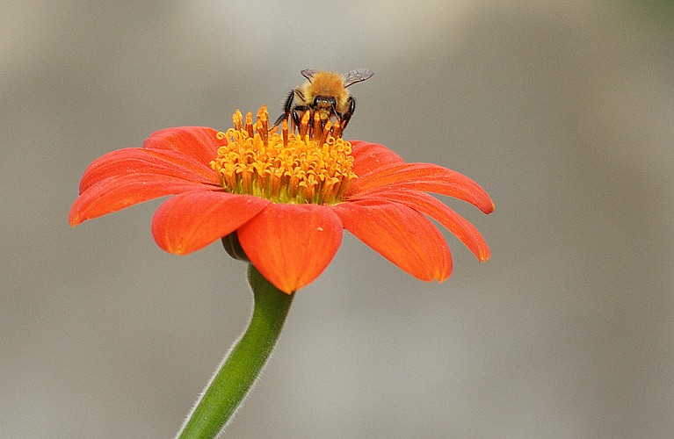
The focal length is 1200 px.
(1) Is the bee at (x=323, y=97) nearer to the camera than the orange flower at (x=287, y=198), or the other way round?
Solution: orange flower
(2) What width must the gripper clear to close on the bee at (x=323, y=97) (millimeters)? No need to be exact.
Solution: 11
(3) Estimate depth: the flower disc florets at (x=285, y=161). Give it in millimeters. No need to be exact.
Solution: 180
